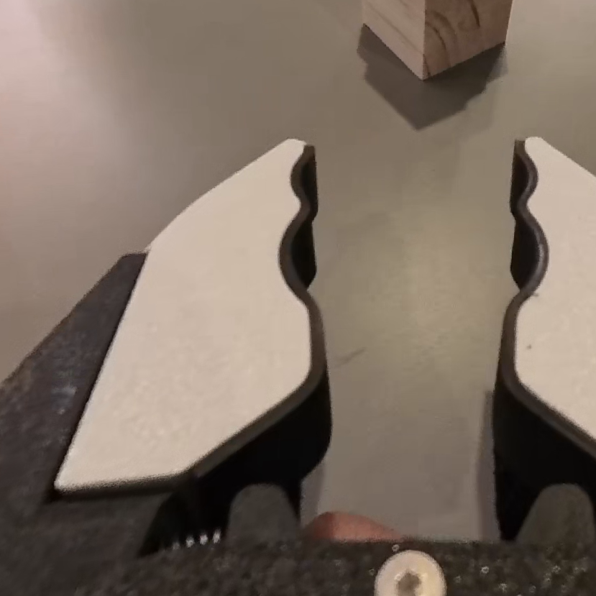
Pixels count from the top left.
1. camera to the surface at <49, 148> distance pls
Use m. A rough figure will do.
0.25 m
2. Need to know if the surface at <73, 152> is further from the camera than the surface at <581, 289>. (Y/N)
Y
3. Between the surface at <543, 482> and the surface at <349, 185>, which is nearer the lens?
the surface at <543, 482>
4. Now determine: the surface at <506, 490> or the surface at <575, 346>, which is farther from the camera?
the surface at <506, 490>
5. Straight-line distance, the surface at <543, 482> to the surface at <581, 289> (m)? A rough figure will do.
0.03 m
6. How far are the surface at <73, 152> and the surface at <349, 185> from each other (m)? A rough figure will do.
0.11 m
